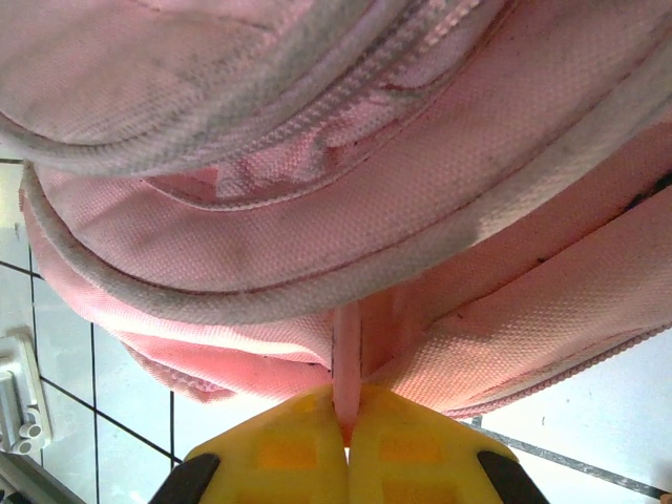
[request] In this picture, how far from the camera is the spot at pixel (148, 382)? Answer in a sentence.
[reply] I'd say 29.9cm.
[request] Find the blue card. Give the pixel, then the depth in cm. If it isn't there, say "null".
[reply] null
[request] Locate a backpack with one point. If it isn't there, say "null".
[reply] (315, 236)
[request] camera distance: the spot at pixel (516, 193) less than the spot at pixel (603, 438)?
[reply] yes
